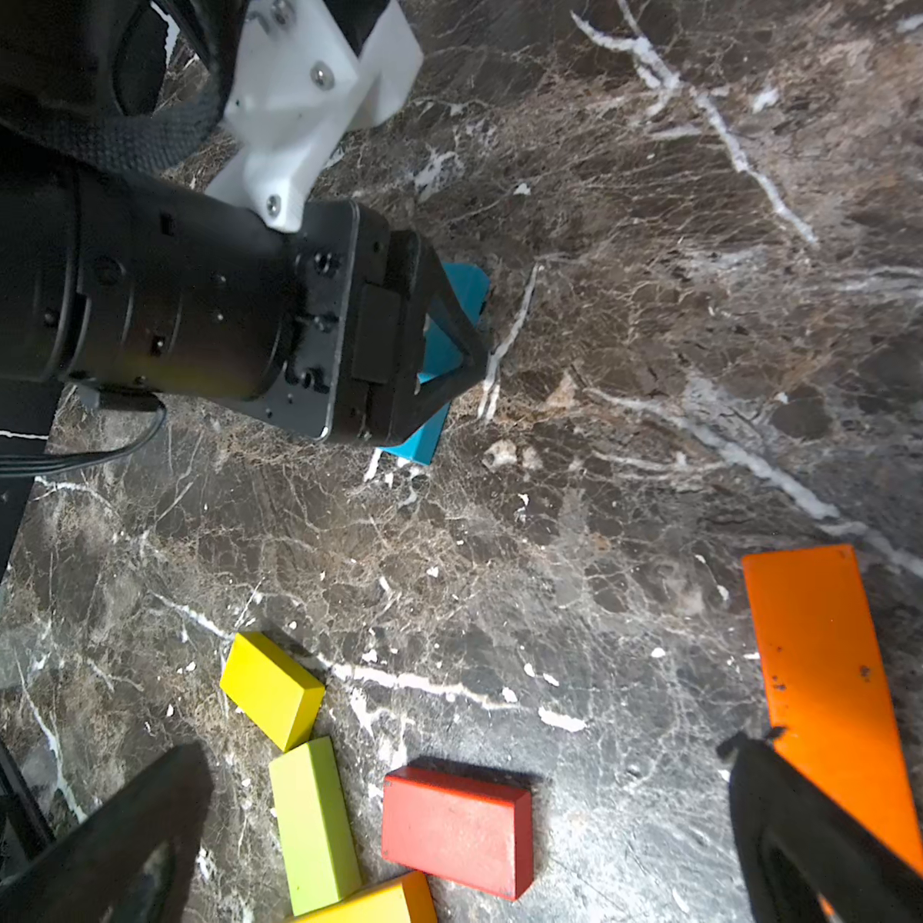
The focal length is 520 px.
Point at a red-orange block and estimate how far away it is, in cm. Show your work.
Position in the image: (458, 824)
Opposite edges: (383, 817), (532, 847)
Size in the image = √((532 − 383)² + (847 − 817)²) = 152 px
Actual size ≈ 6.1 cm
Depth = focal length × actual size ÷ size in the image = 520 × 6.1 ÷ 152 = 20.9 cm
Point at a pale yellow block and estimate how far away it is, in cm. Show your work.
Position in the image: (274, 690)
Opposite edges: (246, 715), (295, 662)
Size in the image = √((295 − 246)² + (715 − 662)²) = 72 px
Actual size ≈ 3.6 cm
Depth = focal length × actual size ÷ size in the image = 520 × 3.6 ÷ 72 = 26.0 cm
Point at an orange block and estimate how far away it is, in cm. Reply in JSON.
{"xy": [832, 713], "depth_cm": 14.2}
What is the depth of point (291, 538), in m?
0.294
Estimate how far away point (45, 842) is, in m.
0.371
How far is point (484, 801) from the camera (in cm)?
19.0
